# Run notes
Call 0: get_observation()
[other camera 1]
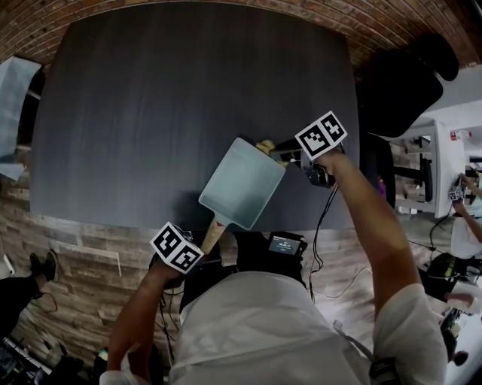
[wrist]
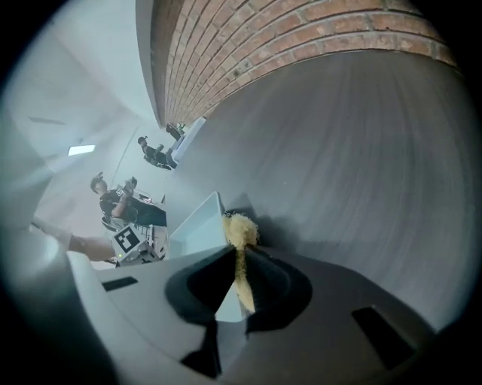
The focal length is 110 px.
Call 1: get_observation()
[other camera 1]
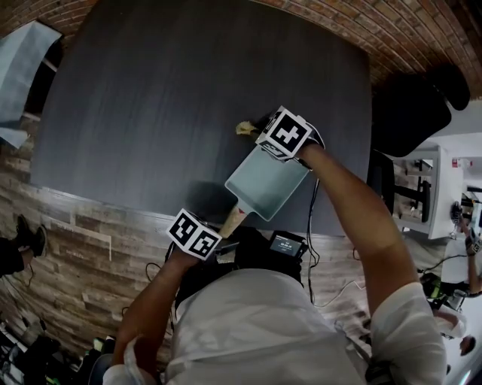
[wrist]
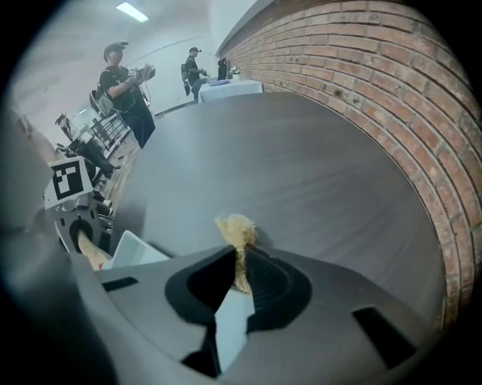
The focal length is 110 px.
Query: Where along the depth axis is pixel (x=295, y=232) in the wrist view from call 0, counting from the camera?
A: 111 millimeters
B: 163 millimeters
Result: A
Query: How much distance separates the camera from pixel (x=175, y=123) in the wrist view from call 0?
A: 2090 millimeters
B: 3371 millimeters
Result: A
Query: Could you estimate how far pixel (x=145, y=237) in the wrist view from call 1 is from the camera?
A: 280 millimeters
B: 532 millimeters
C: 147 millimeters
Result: C
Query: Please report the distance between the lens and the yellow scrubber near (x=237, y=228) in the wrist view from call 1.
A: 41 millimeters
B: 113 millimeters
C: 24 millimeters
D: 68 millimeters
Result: B
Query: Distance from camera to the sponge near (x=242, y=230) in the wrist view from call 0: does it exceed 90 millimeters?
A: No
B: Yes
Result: B
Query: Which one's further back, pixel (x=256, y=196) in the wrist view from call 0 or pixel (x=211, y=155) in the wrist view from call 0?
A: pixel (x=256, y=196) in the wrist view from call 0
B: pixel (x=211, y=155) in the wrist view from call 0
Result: B
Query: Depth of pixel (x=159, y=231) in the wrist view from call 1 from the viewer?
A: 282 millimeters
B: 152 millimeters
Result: B
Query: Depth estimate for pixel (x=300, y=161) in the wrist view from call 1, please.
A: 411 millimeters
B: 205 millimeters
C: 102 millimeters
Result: B
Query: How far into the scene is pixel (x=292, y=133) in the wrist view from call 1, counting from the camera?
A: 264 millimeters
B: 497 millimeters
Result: A
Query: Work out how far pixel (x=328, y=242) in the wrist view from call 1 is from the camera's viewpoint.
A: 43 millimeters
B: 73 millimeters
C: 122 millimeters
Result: C
